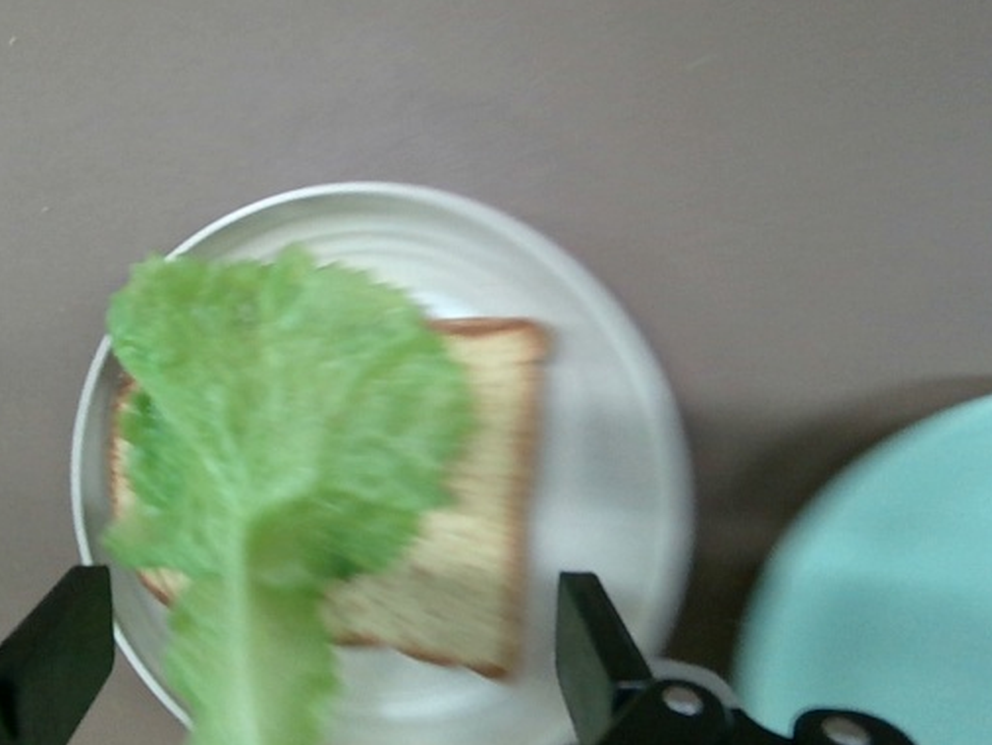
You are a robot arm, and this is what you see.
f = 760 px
How big is the sideways gap from the hand to the beige plate at (611, 515), and which way (cm)? No need to be exact. Just the number. Positive means right. Answer: 8
alignment move for the mint green plate at (882, 612) (cm)? No need to be exact. Just the number. Use signs: + is right and down. Answer: [16, 4]
How far must you still advance to be level with the beige plate at (611, 515) (cm)? No need to be exact. Just the number. Answer: 8
How much more forward travel do the fingers need to be level with the mint green plate at (882, 612) (cm)? No need to be exact. Just the number. Answer: 6
